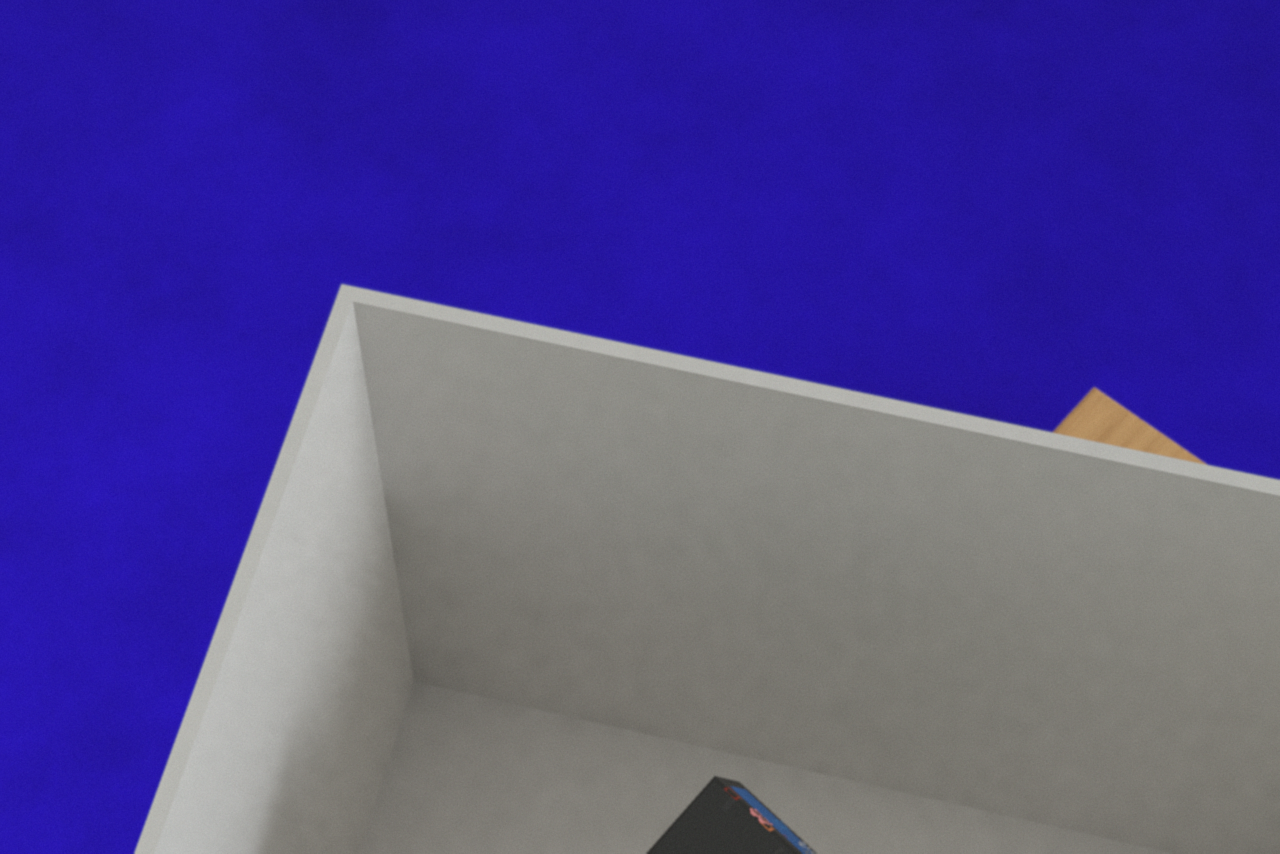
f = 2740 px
The z-distance from the camera to point (1095, 817) is 32.5 inches.
The distance from the camera to point (957, 718) is 31.2 inches.
Along the camera's viewing axis, point (63, 205) is 37.8 inches out.
Comparing point (203, 629) and point (968, 550), the more distant object is point (203, 629).
In this image, the depth of point (994, 406) is roughly 36.2 inches.
